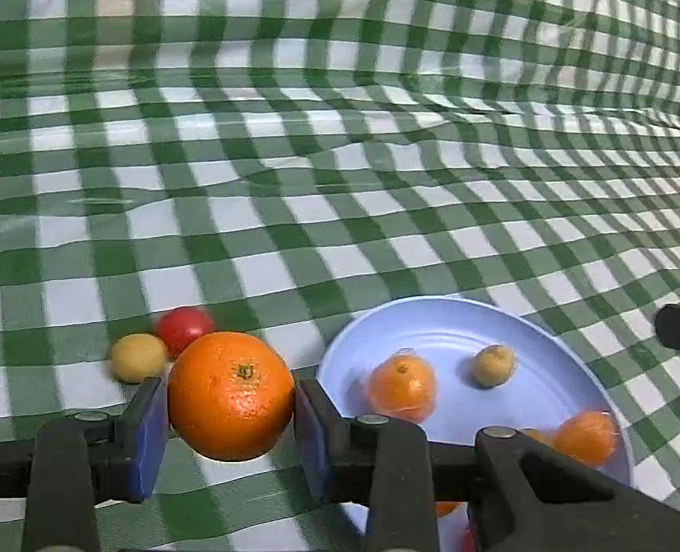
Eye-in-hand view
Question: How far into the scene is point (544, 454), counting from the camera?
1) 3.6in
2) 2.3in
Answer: 1)

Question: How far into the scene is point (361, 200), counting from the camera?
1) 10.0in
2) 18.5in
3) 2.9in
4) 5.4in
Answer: 2)

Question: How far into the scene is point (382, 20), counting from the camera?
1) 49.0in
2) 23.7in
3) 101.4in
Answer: 2)

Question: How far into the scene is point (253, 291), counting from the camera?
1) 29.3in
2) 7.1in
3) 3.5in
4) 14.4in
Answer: 4)

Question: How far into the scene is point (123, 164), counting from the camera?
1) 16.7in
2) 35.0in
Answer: 1)

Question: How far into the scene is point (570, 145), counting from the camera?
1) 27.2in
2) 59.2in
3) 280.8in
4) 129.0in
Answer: 1)

